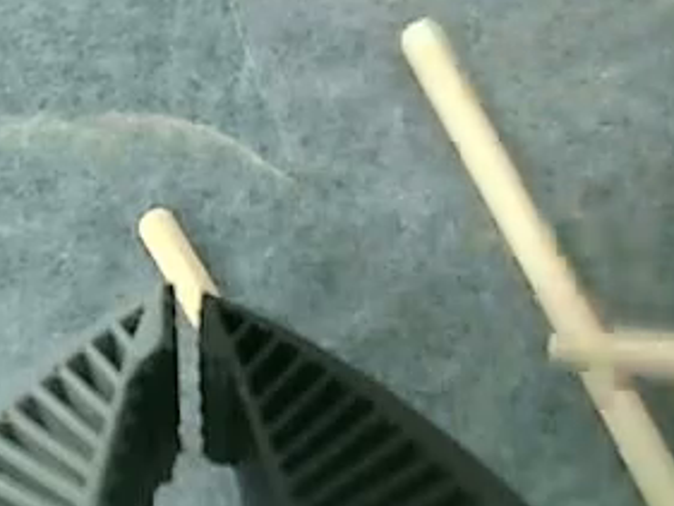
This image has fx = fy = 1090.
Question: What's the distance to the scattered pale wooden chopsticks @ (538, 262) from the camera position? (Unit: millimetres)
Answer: ~153 millimetres.

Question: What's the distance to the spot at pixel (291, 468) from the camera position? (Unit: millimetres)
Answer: ~101 millimetres.

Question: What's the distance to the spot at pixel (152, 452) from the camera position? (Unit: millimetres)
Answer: ~116 millimetres.

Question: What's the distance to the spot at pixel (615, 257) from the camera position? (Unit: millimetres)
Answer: ~153 millimetres.

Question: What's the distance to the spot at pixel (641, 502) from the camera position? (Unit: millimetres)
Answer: ~152 millimetres.

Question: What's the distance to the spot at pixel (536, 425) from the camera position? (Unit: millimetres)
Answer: ~152 millimetres.

